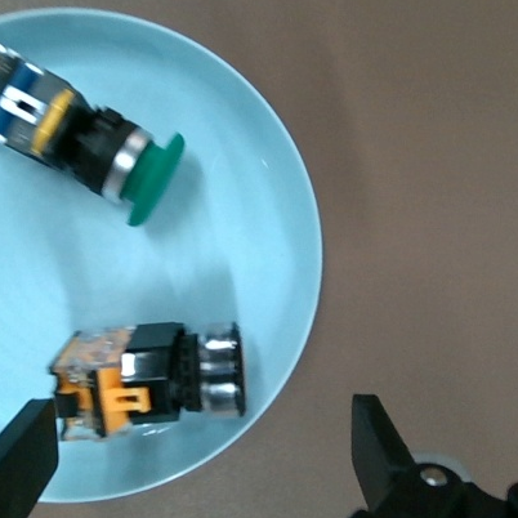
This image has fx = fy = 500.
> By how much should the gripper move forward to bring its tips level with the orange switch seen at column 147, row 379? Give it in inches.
0.2 in in the pointing direction.
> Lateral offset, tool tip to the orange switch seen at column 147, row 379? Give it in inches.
0.8 in to the left, approximately.
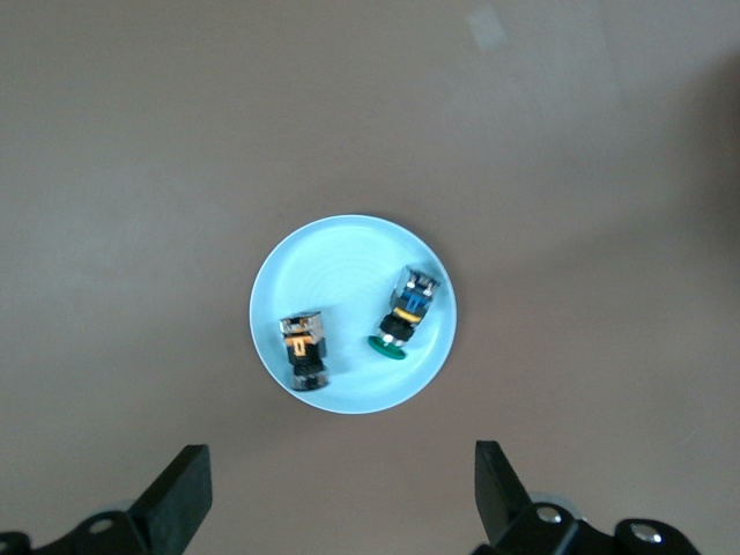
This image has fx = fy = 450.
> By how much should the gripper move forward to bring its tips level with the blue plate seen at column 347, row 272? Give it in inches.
9.8 in in the pointing direction.
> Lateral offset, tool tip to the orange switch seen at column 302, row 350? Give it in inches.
2.0 in to the left, approximately.
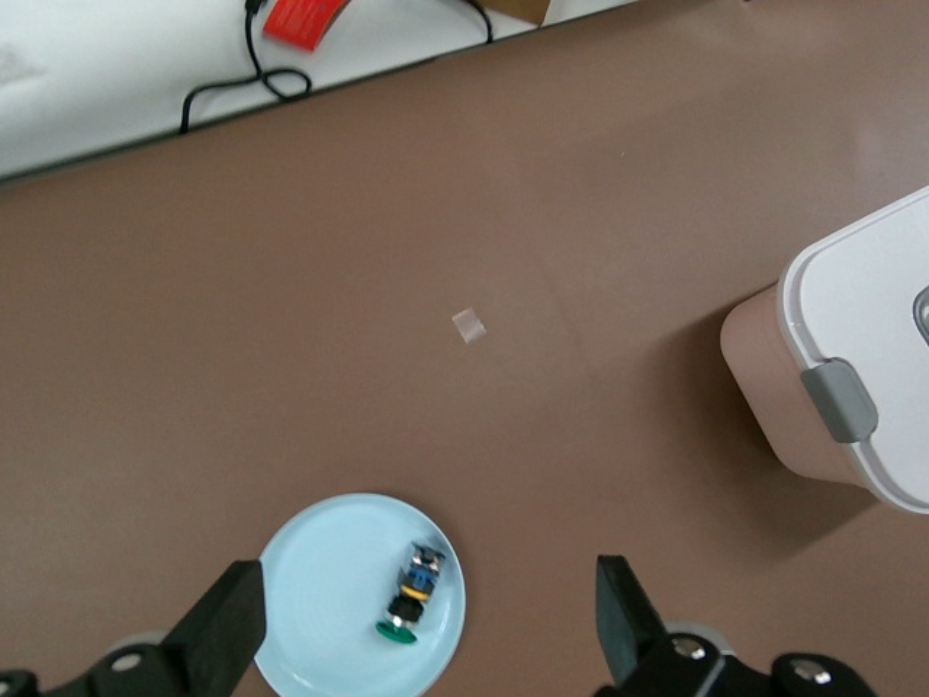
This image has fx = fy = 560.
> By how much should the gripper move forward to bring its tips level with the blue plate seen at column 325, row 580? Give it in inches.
12.4 in in the pointing direction.
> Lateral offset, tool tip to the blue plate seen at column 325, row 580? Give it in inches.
4.6 in to the left, approximately.
